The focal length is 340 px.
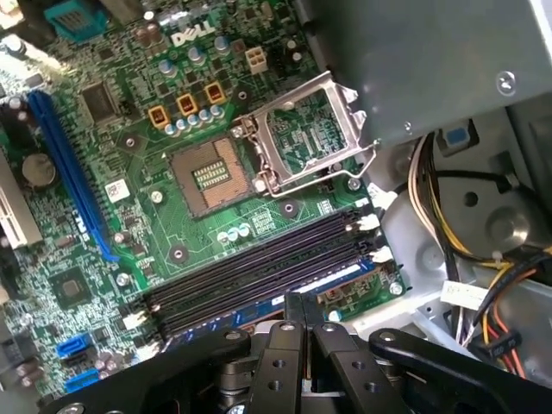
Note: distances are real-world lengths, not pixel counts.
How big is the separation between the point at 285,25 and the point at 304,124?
0.202 feet

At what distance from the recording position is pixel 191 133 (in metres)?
0.210

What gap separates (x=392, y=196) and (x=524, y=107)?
0.099 meters

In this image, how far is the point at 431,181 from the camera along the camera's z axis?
0.690ft

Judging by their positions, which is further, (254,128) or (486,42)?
(254,128)

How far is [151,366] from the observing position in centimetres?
9.2

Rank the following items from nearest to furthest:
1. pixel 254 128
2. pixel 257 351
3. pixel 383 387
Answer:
pixel 383 387 < pixel 257 351 < pixel 254 128

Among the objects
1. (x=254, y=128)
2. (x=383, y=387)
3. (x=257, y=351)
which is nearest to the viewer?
(x=383, y=387)

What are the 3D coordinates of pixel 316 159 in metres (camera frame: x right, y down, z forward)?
(0.025, -0.032, 0.212)

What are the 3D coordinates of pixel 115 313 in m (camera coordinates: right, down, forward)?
(-0.104, 0.066, 0.217)

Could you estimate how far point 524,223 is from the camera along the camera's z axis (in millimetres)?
227

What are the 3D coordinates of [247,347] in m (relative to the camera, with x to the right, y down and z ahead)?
(-0.009, 0.044, 0.109)

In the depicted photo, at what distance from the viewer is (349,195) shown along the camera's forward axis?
0.214 meters

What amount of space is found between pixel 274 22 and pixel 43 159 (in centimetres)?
16.3

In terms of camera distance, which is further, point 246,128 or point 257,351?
point 246,128

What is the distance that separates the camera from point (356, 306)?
21.9 cm

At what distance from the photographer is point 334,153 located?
21.2cm

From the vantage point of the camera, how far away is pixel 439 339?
0.183 meters

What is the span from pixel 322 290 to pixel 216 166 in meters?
0.097

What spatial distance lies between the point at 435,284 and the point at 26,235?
259mm

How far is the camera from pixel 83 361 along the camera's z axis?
0.704 feet

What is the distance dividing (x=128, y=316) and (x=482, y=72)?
204mm

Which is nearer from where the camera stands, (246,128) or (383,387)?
(383,387)
